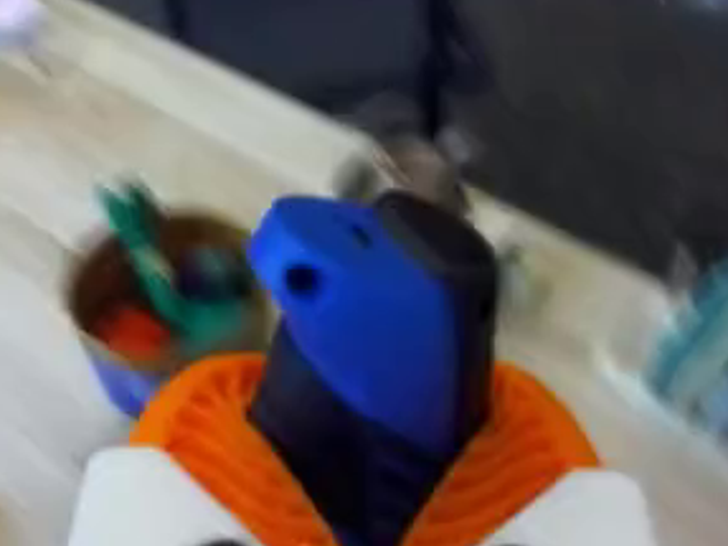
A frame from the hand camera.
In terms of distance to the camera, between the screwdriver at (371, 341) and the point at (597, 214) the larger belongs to the point at (597, 214).
